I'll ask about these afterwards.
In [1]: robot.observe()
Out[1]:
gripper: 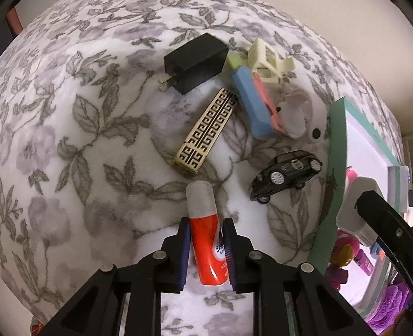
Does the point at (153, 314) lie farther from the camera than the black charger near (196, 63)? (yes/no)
no
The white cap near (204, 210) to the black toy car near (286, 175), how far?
6.5 cm
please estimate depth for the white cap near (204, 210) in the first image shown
10.9 cm
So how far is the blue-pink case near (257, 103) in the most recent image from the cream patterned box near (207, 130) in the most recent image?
4.9 cm
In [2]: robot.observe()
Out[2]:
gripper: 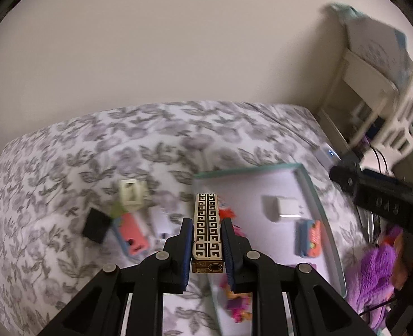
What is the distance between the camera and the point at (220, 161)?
34.3 cm
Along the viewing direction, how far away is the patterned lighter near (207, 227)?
11.0 cm
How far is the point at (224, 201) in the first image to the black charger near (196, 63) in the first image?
11.1 cm
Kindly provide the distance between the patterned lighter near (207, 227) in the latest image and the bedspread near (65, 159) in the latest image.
41.3 cm
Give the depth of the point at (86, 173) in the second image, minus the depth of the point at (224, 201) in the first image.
17.1 cm
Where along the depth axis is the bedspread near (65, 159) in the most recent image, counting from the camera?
32.1 cm
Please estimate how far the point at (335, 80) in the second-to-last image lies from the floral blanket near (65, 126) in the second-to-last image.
38.7 cm
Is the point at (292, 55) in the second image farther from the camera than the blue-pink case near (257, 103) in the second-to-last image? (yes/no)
yes
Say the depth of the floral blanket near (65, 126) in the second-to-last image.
12.2 cm
